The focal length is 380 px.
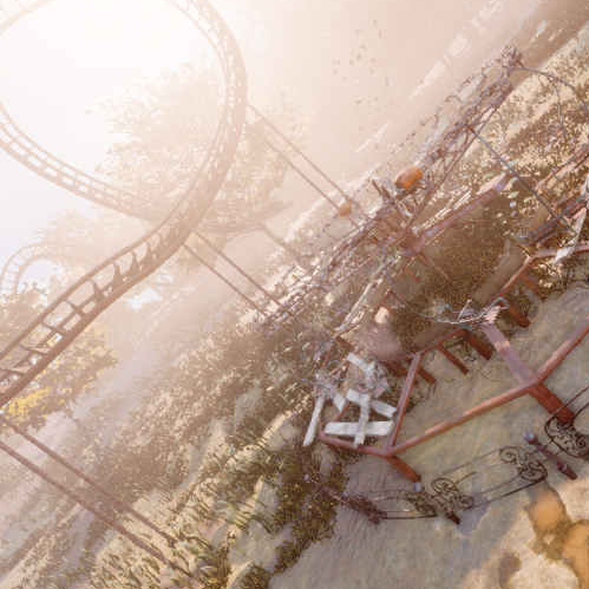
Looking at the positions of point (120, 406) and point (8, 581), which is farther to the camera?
point (120, 406)

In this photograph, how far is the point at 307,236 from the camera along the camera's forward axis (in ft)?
150

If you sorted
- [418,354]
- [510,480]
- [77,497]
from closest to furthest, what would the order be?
1. [510,480]
2. [418,354]
3. [77,497]

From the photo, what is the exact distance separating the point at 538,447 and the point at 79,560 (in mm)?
25040

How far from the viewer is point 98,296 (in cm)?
1558

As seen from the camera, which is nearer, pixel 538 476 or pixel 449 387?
pixel 538 476

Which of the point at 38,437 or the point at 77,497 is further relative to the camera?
the point at 38,437

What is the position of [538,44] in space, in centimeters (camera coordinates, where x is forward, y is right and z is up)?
(2423, 1705, 1745)

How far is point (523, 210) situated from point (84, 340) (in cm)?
3376

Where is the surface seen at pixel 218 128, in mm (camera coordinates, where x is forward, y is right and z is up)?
(19617, -3875, 8732)

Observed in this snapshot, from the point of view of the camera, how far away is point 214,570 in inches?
447

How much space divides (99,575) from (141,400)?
21.9 metres

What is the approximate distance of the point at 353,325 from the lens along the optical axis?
48.9ft

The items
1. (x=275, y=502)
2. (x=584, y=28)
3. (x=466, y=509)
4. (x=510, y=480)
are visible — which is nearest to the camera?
(x=510, y=480)

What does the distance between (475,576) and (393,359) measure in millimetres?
5121

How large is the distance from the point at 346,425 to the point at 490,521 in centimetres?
415

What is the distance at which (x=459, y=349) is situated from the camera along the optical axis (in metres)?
9.80

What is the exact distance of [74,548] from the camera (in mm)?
24905

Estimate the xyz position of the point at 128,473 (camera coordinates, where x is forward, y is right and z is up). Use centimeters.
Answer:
(2857, -1170, -1267)

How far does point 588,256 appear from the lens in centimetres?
741

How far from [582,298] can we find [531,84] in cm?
1821

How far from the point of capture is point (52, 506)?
34.4 metres

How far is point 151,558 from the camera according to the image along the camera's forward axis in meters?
16.4
